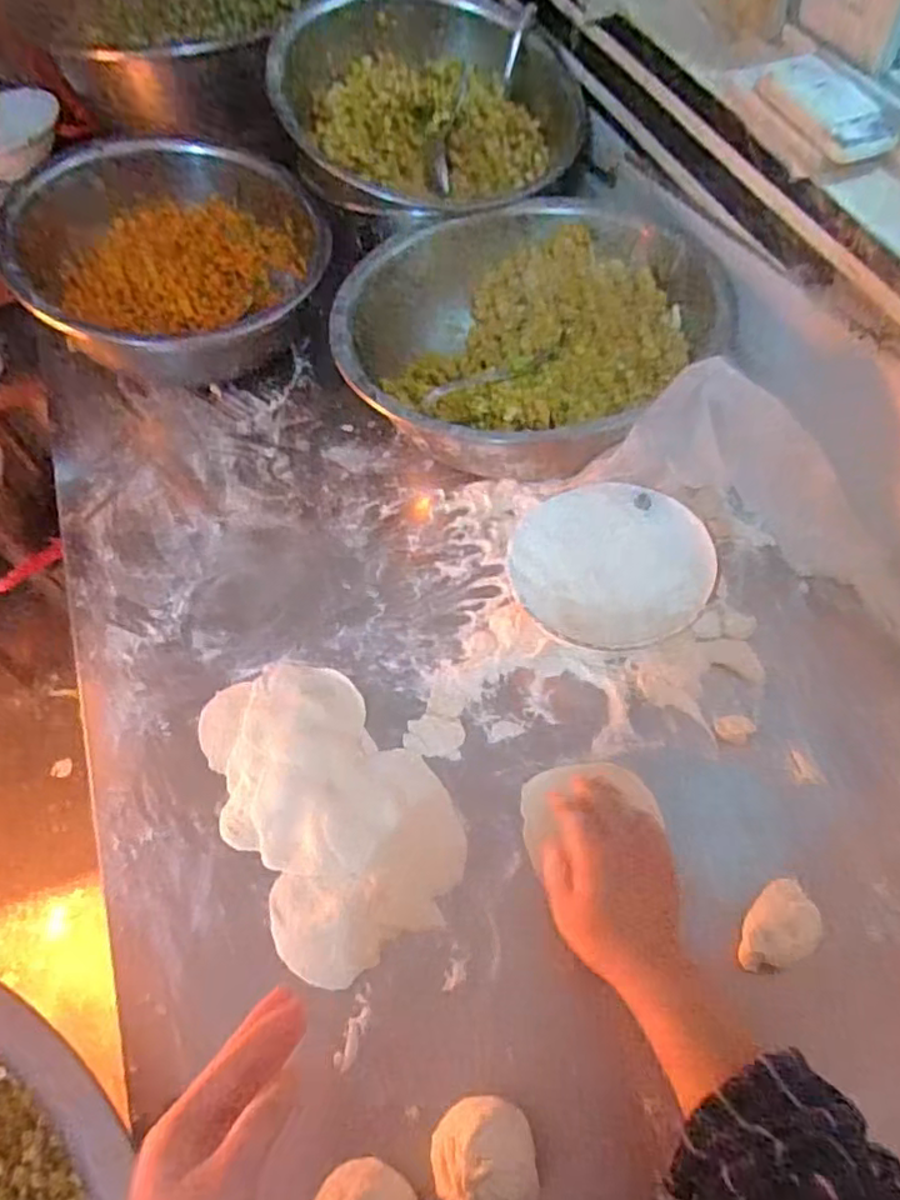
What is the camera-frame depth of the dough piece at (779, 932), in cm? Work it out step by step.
Opposite edges: (780, 877), (779, 972)
Actual size across the view ≈ 6.6 cm
Apparent size = sqrt((780 - 779)^2 + (972 - 877)^2) = 95 px
Focal length ≈ 720 px
Distance = focal length * actual size / apparent size = 720 * 6.6 / 95 = 50.0 cm
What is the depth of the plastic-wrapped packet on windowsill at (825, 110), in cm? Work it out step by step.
Opposite edges: (773, 63), (882, 156)
Actual size across the view ≈ 12.0 cm
Apparent size = sqrt((882 - 773)^2 + (156 - 63)^2) = 143 px
Distance = focal length * actual size / apparent size = 720 * 12.0 / 143 = 60.4 cm
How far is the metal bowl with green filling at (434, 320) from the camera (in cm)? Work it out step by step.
Opposite edges: (327, 338), (736, 338)
Actual size across the view ≈ 42.8 cm
Apparent size = 736 - 327 = 409 px
Distance = focal length * actual size / apparent size = 720 * 42.8 / 409 = 75.3 cm
